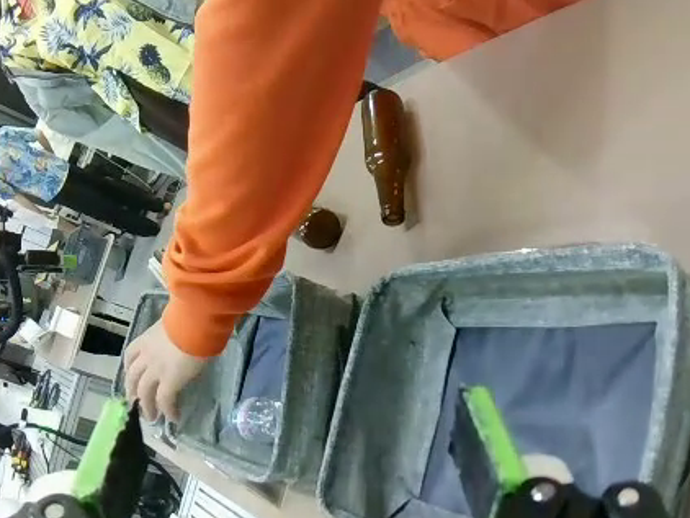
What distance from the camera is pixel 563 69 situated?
53.5 cm

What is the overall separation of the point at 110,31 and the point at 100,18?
36 millimetres

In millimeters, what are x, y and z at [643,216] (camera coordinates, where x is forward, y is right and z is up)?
(419, 233, 31)

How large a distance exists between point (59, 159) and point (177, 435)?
13.485 feet

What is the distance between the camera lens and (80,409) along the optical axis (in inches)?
92.10

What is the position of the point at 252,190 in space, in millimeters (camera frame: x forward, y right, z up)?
(414, -65, 49)

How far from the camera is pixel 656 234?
40.6cm

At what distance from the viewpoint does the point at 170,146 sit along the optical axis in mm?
1347

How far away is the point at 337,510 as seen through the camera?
1.537 ft

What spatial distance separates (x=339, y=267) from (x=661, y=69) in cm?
44.5

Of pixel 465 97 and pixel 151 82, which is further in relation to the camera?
pixel 151 82

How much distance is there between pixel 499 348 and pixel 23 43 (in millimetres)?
1177

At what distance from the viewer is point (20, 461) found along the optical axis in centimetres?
237.7

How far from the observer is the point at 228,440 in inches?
30.82

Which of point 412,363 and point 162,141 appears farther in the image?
point 162,141

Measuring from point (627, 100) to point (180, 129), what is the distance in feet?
3.398

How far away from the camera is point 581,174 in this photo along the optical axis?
1.582 feet

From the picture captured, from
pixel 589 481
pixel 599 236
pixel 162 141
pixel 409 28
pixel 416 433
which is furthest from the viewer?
pixel 162 141

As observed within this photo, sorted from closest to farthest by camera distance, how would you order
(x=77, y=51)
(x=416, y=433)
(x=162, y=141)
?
(x=416, y=433), (x=77, y=51), (x=162, y=141)

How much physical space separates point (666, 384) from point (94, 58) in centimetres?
121.8

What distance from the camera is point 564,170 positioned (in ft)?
1.643

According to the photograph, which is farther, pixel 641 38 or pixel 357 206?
pixel 357 206

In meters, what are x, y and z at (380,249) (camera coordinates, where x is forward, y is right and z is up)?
(0.685, 0.041, 0.011)
